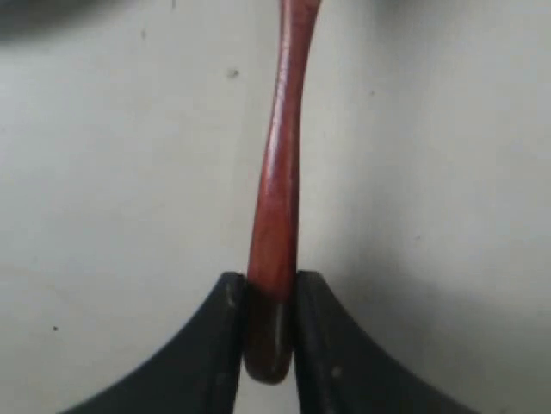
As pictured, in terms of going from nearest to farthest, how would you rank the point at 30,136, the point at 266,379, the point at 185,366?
the point at 185,366 < the point at 266,379 < the point at 30,136

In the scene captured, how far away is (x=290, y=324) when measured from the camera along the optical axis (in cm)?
10.7

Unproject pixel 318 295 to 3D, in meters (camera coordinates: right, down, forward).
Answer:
(0.011, 0.025, 0.101)

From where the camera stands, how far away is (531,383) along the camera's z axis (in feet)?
0.547

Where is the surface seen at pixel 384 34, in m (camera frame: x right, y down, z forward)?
(0.039, -0.055, 0.151)

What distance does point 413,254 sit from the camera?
0.159 m

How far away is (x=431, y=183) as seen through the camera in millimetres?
158

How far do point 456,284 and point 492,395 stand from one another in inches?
1.83

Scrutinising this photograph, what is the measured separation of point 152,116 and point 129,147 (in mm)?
14

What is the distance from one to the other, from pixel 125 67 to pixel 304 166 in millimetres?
70

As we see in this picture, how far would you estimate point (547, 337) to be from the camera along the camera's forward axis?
16.6 centimetres

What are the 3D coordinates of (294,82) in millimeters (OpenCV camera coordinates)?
(5, -28, 109)

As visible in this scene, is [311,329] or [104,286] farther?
[104,286]

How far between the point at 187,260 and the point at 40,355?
6.1cm

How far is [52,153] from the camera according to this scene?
14.6 centimetres

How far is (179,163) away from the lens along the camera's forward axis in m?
0.150

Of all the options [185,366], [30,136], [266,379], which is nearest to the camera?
[185,366]

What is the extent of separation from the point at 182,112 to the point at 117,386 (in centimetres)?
10.1

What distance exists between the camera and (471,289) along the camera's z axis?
0.162 m

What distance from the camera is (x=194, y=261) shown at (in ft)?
0.502

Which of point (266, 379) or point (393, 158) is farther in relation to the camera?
point (393, 158)

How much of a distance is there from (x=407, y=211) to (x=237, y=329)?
0.090 metres

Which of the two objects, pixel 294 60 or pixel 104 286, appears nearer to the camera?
pixel 294 60
